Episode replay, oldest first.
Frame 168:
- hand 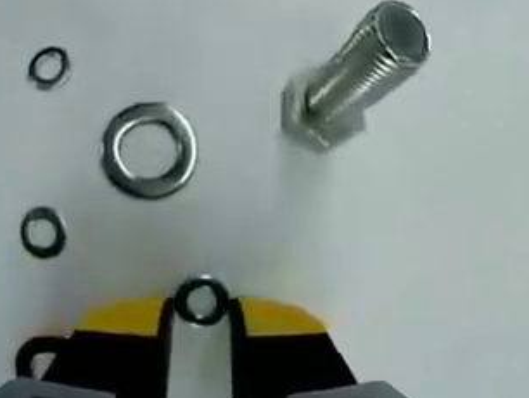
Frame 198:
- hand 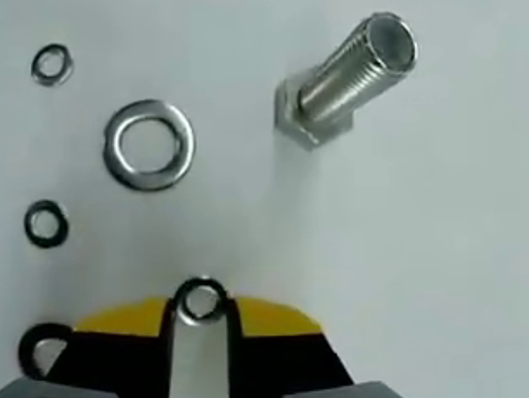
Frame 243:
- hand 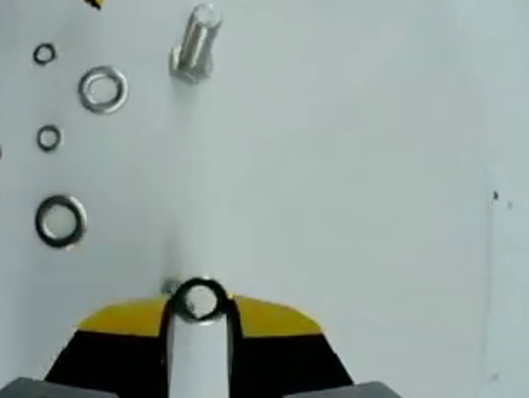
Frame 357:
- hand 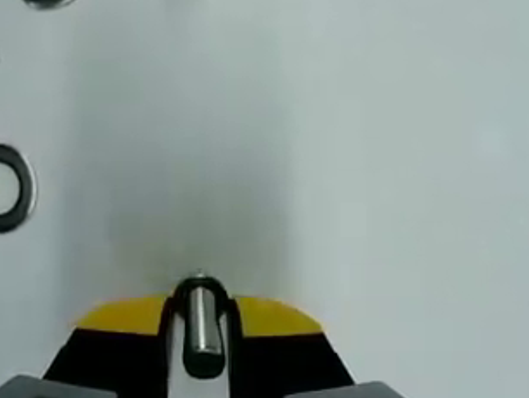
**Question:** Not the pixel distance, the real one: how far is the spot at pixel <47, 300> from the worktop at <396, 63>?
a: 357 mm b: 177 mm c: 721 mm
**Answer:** b

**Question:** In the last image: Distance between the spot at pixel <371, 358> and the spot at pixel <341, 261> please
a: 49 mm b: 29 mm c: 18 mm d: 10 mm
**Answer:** a

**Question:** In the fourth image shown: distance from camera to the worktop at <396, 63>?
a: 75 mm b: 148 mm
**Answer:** b

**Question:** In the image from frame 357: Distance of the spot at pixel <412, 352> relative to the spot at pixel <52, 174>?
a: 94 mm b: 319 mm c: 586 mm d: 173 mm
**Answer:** d

